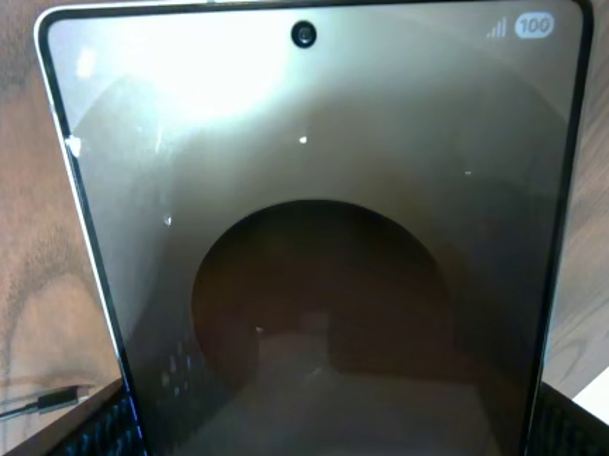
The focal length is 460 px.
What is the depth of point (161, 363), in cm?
8.3
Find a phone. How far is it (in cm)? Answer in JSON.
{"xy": [317, 140], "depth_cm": 6.8}
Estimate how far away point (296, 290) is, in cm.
7.7
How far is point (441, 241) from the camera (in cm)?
7.5
